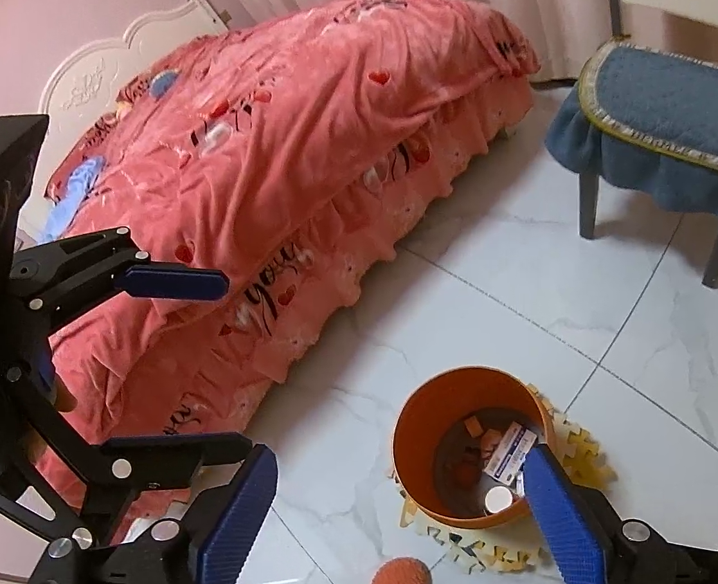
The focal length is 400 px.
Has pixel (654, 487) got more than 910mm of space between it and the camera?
No
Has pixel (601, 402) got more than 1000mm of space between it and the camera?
No
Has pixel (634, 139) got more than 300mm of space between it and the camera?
Yes
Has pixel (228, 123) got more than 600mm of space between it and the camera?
Yes
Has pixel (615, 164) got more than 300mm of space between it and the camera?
Yes
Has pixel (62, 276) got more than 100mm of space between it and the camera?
Yes
